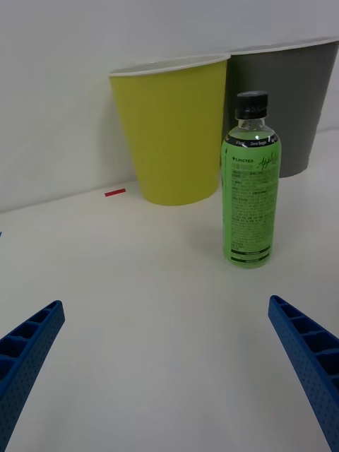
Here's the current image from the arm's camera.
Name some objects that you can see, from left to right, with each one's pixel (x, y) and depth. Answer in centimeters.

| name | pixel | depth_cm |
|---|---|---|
| red tape strip | [107, 194] | 60.2 |
| yellow bucket | [171, 111] | 41.5 |
| green bottle | [251, 151] | 27.5 |
| gray bucket | [295, 76] | 44.5 |

